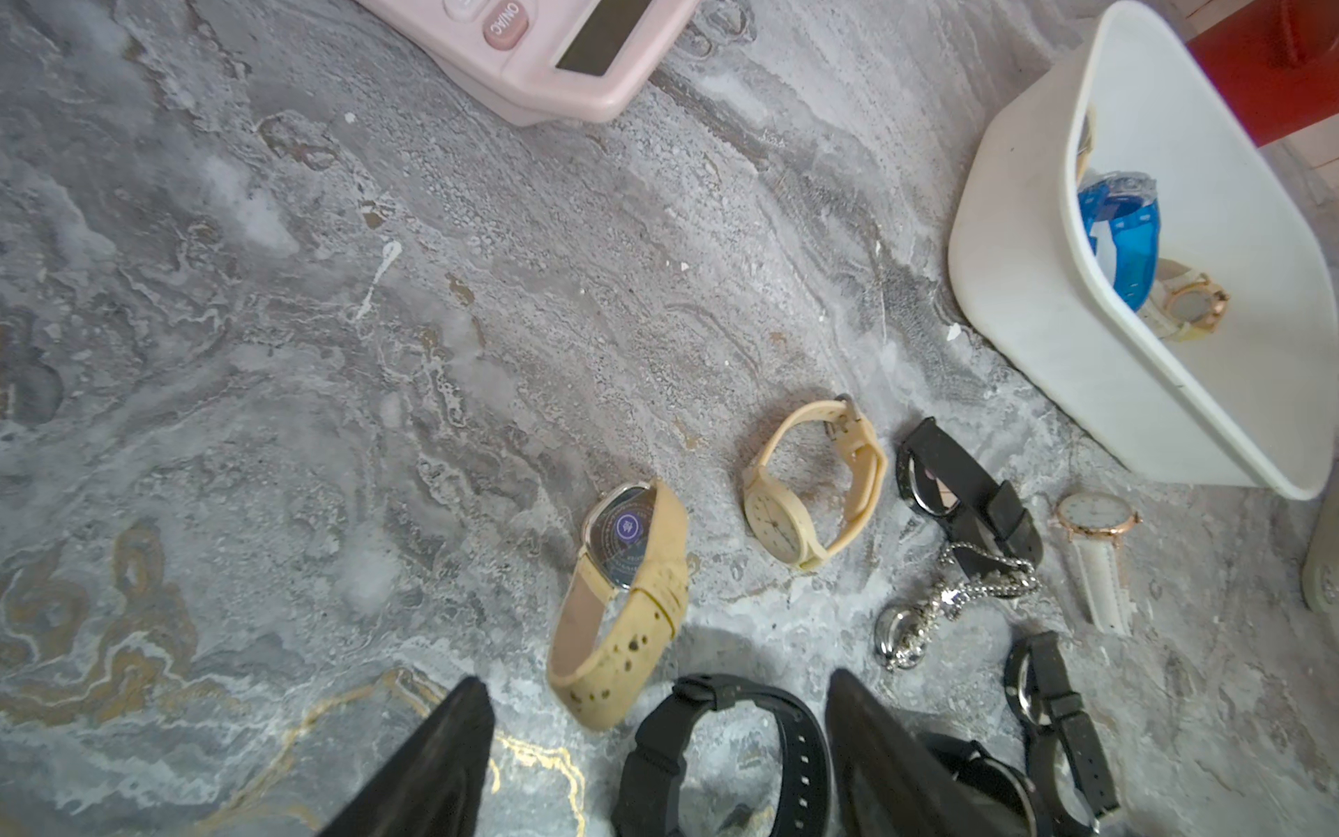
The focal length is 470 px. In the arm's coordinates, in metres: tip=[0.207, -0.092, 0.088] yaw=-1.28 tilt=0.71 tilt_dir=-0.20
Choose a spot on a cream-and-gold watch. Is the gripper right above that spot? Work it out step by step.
Cream-and-gold watch: pixel (1183, 312)
Spot straight below the gripper: (618, 653)
Gap right in the picture ≈ 0.384 m
Gap up in the picture ≈ 0.145 m
Picture right, in the arm's axes = (cos(yaw), sin(yaw)) = (cos(-1.28), sin(-1.28)) = (0.287, -0.958)
Picture up, in the arm's axes = (-sin(yaw), cos(yaw)) = (0.958, 0.287)
Move = gap right × picture right + gap up × picture up = 0.384 × (0.287, -0.958) + 0.145 × (0.958, 0.287) = (0.249, -0.326) m
Target = tip + move = (0.207, -0.092) + (0.249, -0.326) = (0.456, -0.418) m
Distance to move = √(0.249² + (-0.326)²) = 0.410 m
Lined up (within 0.02 m)? 0.410 ≥ 0.02, so no
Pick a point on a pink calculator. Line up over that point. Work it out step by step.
Pink calculator: pixel (546, 59)
Spot straight below the gripper: (618, 653)
Gap right in the picture ≈ -0.020 m
Gap up in the picture ≈ 0.170 m
Picture right, in the arm's axes = (cos(yaw), sin(yaw)) = (cos(-1.28), sin(-1.28)) = (0.287, -0.958)
Picture up, in the arm's axes = (-sin(yaw), cos(yaw)) = (0.958, 0.287)
Move = gap right × picture right + gap up × picture up = -0.020 × (0.287, -0.958) + 0.170 × (0.958, 0.287) = (0.157, 0.068) m
Target = tip + move = (0.207, -0.092) + (0.157, 0.068) = (0.364, -0.024) m
Distance to move = √(0.157² + 0.068²) = 0.171 m
Already lined up (within 0.02 m)? 0.171 ≥ 0.02, so no
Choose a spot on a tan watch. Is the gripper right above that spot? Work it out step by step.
Tan watch: pixel (774, 510)
Spot straight below the gripper: (618, 653)
Gap right in the picture ≈ 0.067 m
Gap up in the picture ≈ 0.032 m
Picture right, in the arm's axes = (cos(yaw), sin(yaw)) = (cos(-1.28), sin(-1.28)) = (0.287, -0.958)
Picture up, in the arm's axes = (-sin(yaw), cos(yaw)) = (0.958, 0.287)
Move = gap right × picture right + gap up × picture up = 0.067 × (0.287, -0.958) + 0.032 × (0.958, 0.287) = (0.050, -0.055) m
Target = tip + move = (0.207, -0.092) + (0.050, -0.055) = (0.257, -0.147) m
Distance to move = √(0.050² + (-0.055)²) = 0.074 m
Lined up (within 0.02 m)? 0.074 ≥ 0.02, so no
